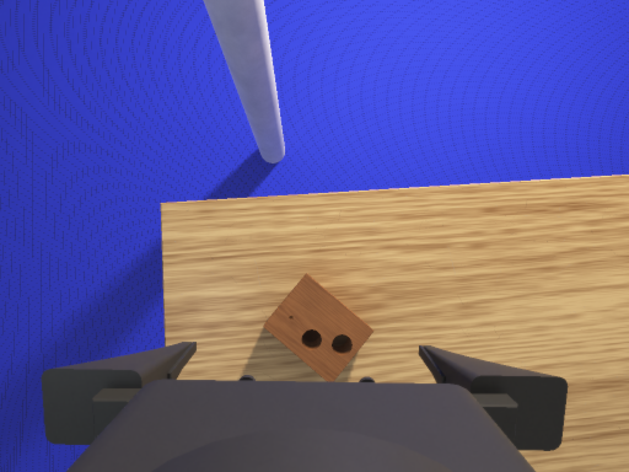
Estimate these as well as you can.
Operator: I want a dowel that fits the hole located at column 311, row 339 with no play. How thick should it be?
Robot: 0.9 inches
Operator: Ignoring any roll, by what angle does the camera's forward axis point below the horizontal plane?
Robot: 85 degrees
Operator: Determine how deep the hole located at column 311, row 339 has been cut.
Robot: 1.5 inches
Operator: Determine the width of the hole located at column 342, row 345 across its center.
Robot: 0.9 inches
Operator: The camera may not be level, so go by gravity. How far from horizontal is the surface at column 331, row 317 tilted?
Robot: 0 degrees
